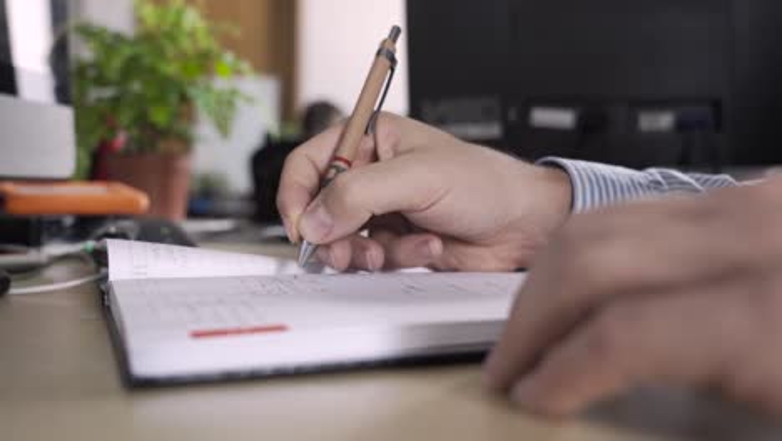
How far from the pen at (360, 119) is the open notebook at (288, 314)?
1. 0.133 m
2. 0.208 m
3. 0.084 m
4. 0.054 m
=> 2.
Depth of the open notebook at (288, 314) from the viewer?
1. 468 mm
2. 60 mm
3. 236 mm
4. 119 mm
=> 1.
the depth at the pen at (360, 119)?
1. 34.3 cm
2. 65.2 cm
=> 2.
